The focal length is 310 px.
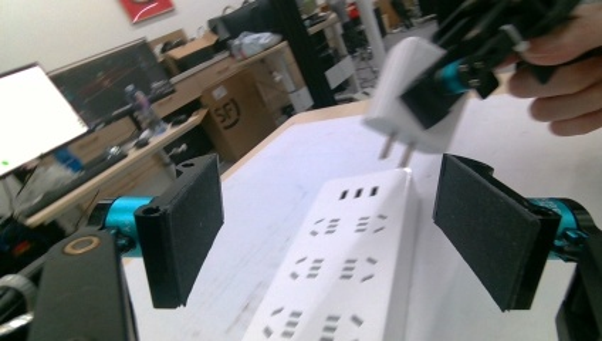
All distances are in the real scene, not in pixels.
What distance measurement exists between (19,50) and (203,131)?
1499mm

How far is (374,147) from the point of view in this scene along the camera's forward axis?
397 mm

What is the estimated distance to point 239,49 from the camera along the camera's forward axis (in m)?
2.313

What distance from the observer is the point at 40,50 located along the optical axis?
245.3 centimetres

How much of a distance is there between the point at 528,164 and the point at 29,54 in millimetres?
3298

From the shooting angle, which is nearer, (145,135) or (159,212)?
(159,212)

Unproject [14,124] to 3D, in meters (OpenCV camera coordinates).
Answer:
(-1.200, -0.189, 1.284)

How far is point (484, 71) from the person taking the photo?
0.459ft

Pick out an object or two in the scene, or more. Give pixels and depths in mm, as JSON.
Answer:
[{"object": "charger", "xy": [388, 93], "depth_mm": 159}, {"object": "strip", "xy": [341, 277], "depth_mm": 195}]

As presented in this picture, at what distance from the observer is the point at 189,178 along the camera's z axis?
0.085 m

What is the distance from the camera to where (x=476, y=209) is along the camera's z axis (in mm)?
87

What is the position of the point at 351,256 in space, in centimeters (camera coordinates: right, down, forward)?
(3.5, 5.9, 20.7)

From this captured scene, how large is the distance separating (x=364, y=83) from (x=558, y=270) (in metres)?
2.913

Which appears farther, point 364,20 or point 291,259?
point 364,20

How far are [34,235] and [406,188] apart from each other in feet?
8.812

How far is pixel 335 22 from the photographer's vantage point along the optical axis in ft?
7.919

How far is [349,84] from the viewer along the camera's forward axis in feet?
9.103

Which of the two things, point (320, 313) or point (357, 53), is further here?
point (357, 53)
